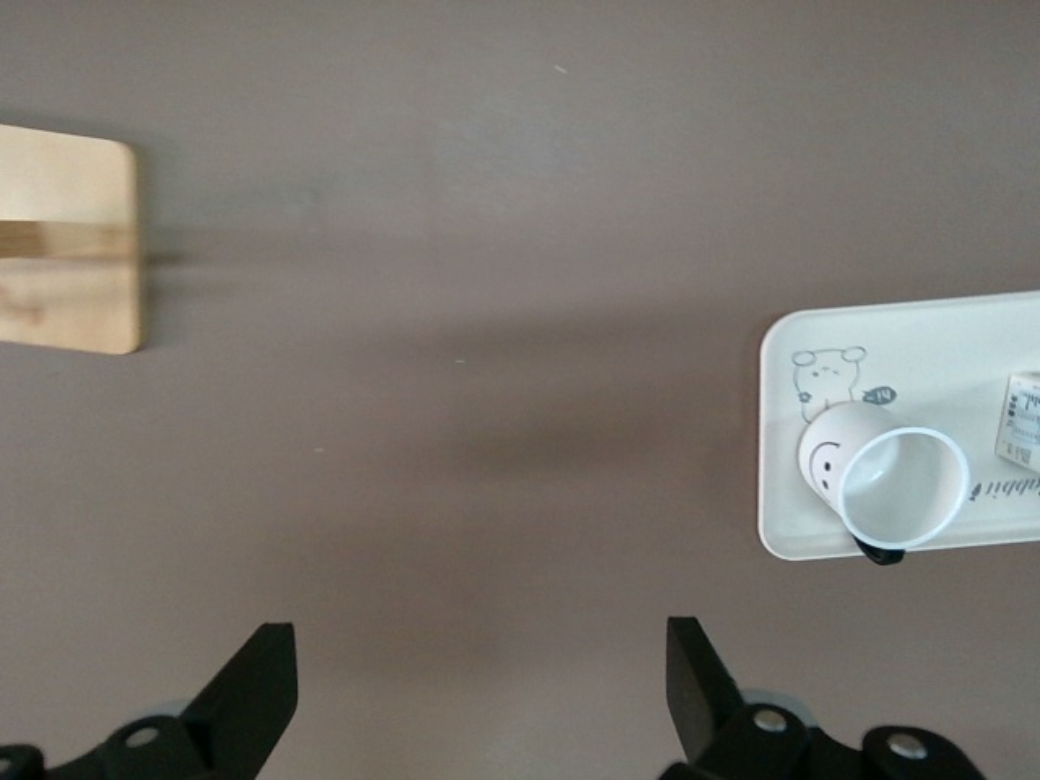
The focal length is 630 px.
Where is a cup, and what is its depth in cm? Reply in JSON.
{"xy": [894, 478], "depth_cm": 53.6}
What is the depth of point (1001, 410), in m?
0.52
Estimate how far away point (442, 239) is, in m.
0.48
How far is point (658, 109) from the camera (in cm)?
46.2
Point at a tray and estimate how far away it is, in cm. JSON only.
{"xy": [936, 361], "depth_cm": 51.0}
